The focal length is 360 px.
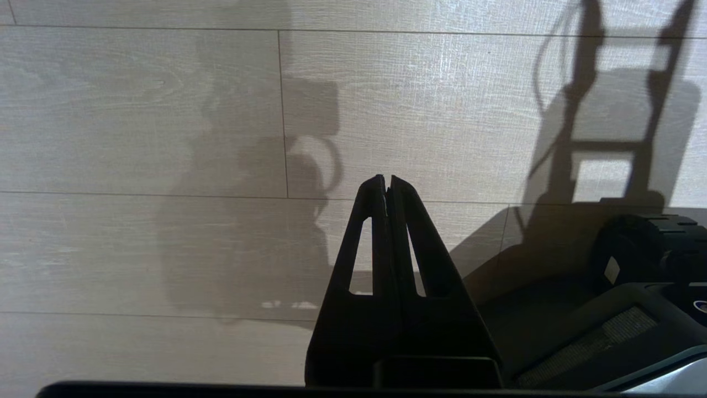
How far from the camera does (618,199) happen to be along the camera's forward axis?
452 mm

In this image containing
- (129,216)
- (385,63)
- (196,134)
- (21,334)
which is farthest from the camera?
(21,334)

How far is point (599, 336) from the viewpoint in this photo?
0.28m

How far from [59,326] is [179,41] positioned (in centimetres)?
48.5

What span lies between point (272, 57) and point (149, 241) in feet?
0.99

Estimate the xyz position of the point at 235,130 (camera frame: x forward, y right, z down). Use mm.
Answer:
(428, -144, -84)

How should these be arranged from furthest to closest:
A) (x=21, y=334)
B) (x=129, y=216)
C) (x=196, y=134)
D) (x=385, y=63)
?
(x=21, y=334), (x=129, y=216), (x=196, y=134), (x=385, y=63)

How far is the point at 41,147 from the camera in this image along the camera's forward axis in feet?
1.45

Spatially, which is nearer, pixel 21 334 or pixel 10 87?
pixel 10 87

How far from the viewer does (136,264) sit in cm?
50.5

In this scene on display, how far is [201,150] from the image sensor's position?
43.9 centimetres

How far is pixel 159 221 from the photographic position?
1.568 ft

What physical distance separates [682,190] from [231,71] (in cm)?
56.5

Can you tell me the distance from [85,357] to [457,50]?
2.333ft

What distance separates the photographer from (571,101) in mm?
407

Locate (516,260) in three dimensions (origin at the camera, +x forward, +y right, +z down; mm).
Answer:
(488, 218, 80)

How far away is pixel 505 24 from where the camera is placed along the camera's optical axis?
0.38m

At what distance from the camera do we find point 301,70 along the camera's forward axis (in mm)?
401

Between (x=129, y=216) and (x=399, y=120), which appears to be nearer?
(x=399, y=120)

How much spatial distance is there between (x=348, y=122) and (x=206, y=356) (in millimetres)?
433

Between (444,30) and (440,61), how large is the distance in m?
0.03

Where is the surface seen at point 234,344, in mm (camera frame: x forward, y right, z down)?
(555, -189, 223)

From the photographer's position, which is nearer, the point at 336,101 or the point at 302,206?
the point at 336,101
